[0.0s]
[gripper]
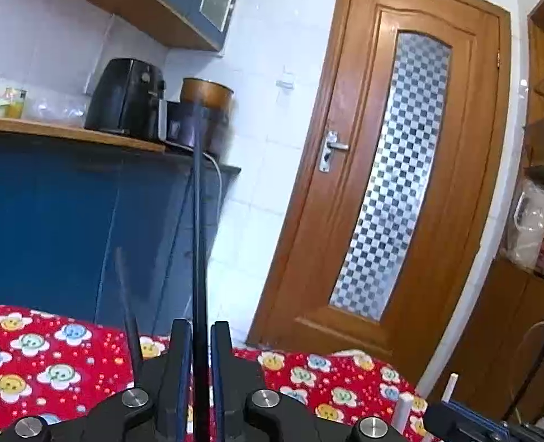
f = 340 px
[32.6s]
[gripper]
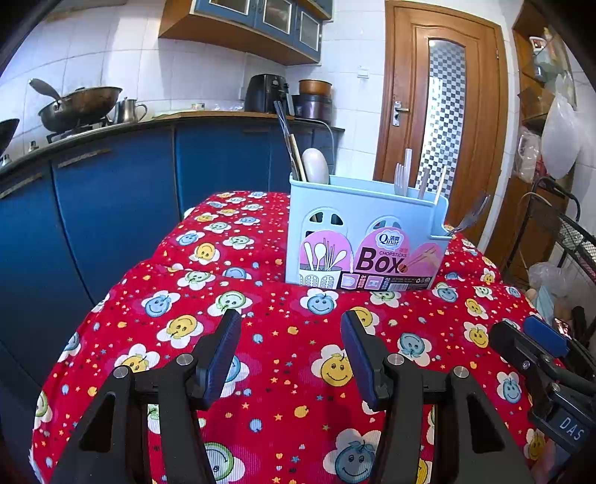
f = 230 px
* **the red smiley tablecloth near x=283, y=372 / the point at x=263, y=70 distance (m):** 1.78
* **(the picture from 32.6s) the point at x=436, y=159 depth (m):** 1.18
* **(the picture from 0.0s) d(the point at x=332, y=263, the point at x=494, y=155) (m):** 0.90
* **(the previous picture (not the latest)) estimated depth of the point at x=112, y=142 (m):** 0.70
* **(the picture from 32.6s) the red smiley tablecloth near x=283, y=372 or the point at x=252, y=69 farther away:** point at x=252, y=69
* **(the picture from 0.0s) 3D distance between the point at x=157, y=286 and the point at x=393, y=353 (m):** 1.08
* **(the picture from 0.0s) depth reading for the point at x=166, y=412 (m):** 0.07
